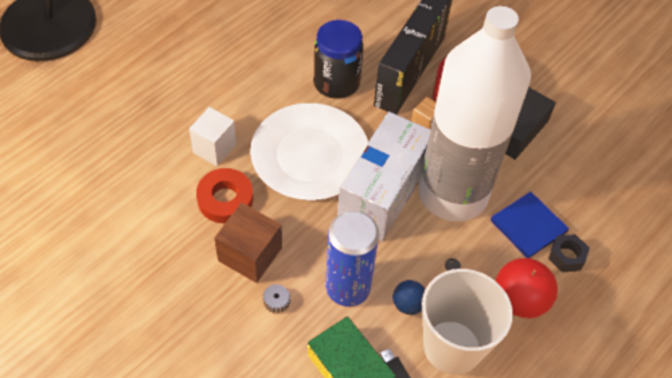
Which of the plate at (307, 149) and the sponge at (351, 365) is at the front, depth-wise?
sponge
Find the depth of the block at (213, 136). (Unit: centimetres) Just the number.
106.1
Give the depth of the cube at (249, 242) relative to the camera. (Unit: centimetres) Just the number.
97.6
How far apart, point to point, are the plate at (307, 149) and the spot at (70, 213) (centimetres)? Just the number.
31.6
